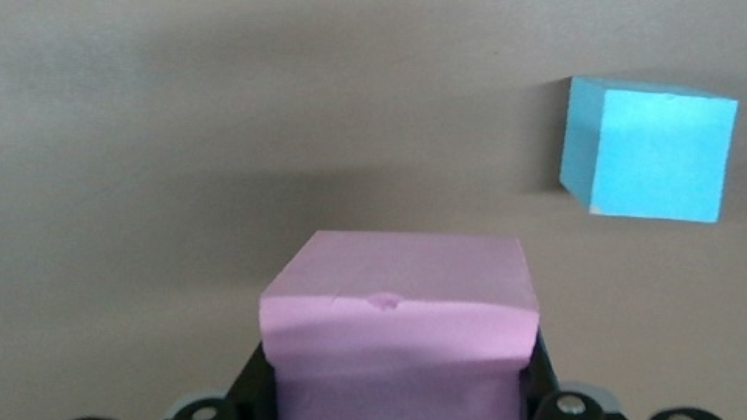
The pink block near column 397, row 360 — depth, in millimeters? Around 125 millimeters
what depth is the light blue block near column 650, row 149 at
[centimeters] Around 27.2 centimeters
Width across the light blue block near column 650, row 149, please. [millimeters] Around 82 millimeters
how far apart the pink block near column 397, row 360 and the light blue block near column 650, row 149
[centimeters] Around 18.3 centimeters
